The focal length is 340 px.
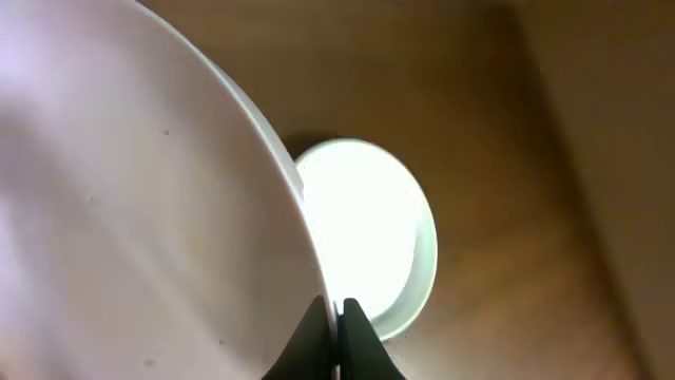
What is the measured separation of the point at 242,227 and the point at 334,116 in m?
0.310

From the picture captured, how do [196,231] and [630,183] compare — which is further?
[630,183]

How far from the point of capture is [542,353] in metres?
0.462

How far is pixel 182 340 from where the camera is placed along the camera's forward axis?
4.83 inches

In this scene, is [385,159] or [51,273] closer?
[51,273]

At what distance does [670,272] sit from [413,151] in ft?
1.564

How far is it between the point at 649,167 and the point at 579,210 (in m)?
0.123

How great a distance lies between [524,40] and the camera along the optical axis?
67.8 centimetres

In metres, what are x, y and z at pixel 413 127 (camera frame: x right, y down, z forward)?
(0.108, -0.084, 0.467)

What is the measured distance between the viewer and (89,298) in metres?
0.127

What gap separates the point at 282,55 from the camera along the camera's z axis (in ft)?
1.261

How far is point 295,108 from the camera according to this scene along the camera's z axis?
371mm

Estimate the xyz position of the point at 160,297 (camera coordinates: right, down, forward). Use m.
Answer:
(-0.062, 0.039, 0.122)

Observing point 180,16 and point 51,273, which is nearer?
point 51,273

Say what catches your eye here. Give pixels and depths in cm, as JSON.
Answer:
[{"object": "white plate", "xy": [138, 212], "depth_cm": 11.6}]

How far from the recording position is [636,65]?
55.0 centimetres

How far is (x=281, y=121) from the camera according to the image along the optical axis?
35.6 centimetres

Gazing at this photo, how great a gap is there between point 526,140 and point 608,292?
303mm
